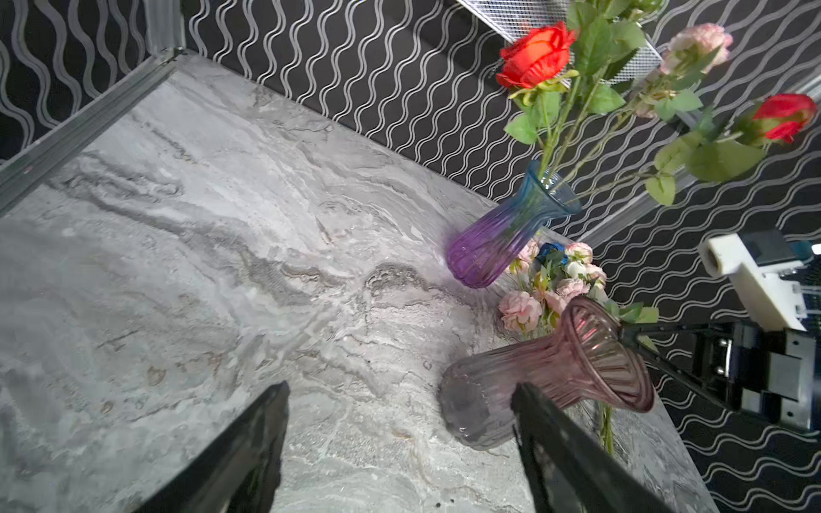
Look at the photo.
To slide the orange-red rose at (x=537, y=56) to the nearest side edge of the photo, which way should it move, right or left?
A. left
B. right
B.
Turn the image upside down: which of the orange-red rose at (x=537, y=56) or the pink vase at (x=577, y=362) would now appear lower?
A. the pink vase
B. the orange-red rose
B.
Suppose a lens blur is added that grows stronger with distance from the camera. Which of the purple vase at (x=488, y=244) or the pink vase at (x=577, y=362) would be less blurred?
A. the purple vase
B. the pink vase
B.
